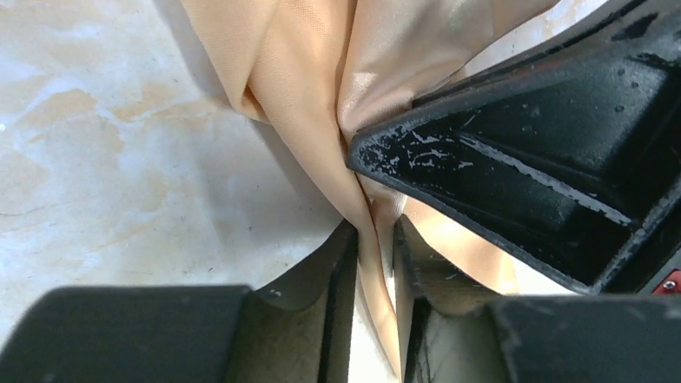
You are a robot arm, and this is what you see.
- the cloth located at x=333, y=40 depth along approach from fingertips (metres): 0.03
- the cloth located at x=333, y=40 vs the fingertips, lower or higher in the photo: higher
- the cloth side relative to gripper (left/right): left
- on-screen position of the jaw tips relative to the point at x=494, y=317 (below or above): above
